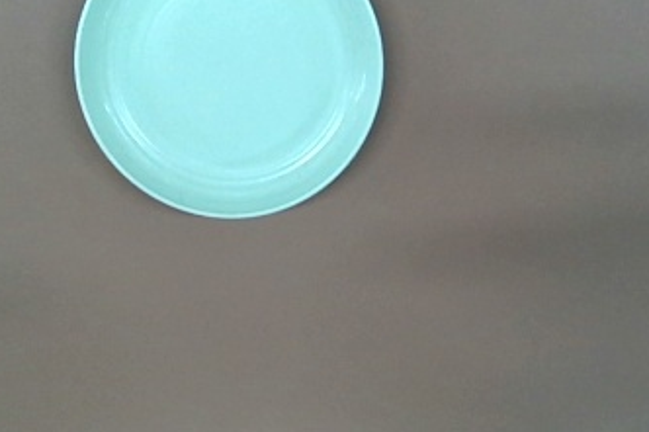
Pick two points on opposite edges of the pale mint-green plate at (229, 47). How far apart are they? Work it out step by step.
Physical size ≈ 19.8 cm
Edges: (75, 64), (382, 64)
Size in the image = 382 − 75 = 307 px
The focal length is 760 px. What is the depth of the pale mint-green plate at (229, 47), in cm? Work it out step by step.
Distance from the camera = focal length × physical size ÷ size in the image = 760 × 19.8 ÷ 307 = 49.0 cm
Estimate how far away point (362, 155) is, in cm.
53.0
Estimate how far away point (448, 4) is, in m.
0.502
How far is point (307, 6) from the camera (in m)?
0.494
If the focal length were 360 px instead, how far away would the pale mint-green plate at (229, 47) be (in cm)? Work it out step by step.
Distance from the camera = focal length × physical size ÷ size in the image = 360 × 19.8 ÷ 307 = 23.2 cm
